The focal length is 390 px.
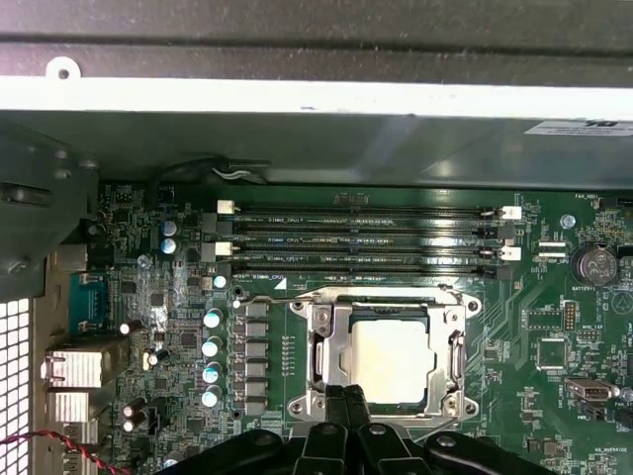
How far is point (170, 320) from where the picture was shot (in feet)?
0.68

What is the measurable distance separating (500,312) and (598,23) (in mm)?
178

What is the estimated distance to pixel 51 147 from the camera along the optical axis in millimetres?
134

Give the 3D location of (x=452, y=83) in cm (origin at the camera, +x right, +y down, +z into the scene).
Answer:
(2.1, -2.5, 6.1)

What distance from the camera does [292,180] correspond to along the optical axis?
0.679 ft

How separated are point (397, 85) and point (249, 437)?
0.09 m

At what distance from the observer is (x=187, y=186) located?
20.8cm

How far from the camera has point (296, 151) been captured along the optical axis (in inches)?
5.96

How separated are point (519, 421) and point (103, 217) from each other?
9.86 inches

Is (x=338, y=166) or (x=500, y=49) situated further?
(x=338, y=166)

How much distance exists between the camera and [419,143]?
127 mm

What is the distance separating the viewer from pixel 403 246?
20.9cm

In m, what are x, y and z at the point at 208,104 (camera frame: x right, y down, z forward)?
(-0.017, -0.021, 0.060)

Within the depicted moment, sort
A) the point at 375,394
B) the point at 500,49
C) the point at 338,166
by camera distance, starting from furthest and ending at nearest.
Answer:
the point at 375,394
the point at 338,166
the point at 500,49

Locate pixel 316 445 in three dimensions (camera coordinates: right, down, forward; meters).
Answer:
(0.000, 0.050, 0.095)

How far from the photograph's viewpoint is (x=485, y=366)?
21.2cm

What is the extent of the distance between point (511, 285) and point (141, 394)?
20.8 cm

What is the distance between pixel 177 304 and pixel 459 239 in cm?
15.4

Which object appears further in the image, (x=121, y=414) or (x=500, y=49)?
(x=121, y=414)

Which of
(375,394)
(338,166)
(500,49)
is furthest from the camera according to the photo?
(375,394)

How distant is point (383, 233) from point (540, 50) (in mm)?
150

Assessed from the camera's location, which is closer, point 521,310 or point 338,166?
point 338,166

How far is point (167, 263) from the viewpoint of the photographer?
20.8cm
